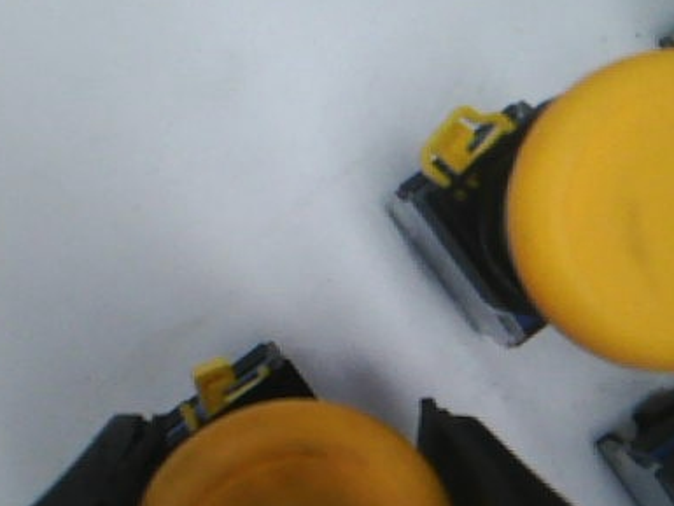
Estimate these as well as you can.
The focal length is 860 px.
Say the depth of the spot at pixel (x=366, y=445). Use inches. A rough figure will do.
Approximately 4 in
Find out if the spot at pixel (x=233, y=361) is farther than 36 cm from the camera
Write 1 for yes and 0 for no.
0
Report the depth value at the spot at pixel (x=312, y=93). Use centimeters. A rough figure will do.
Approximately 17 cm
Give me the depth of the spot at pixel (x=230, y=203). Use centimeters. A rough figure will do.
Approximately 17 cm
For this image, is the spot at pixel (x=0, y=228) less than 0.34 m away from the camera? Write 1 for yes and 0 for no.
1
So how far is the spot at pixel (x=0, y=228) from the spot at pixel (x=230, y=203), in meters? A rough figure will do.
Approximately 0.04 m
